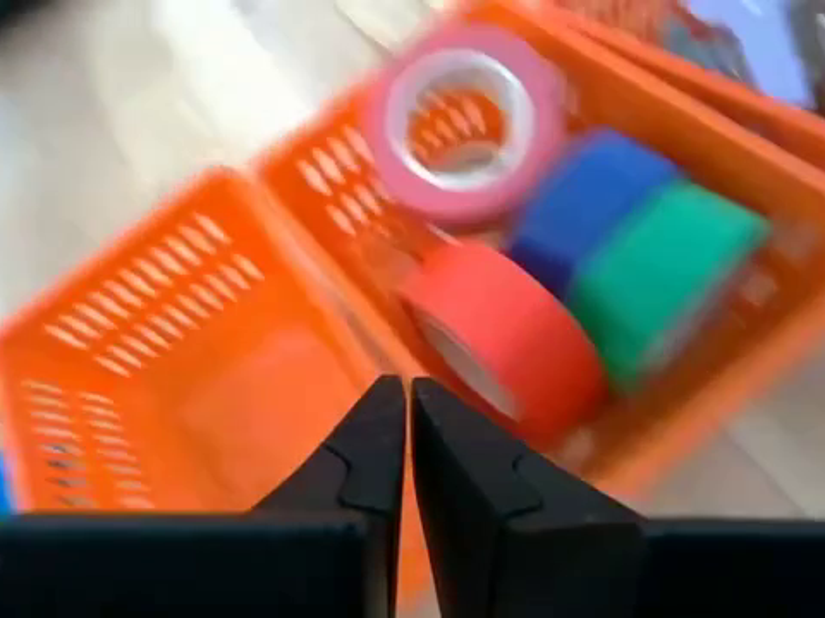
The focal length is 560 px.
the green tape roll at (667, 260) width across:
0.026 metres
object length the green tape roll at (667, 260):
0.048 metres
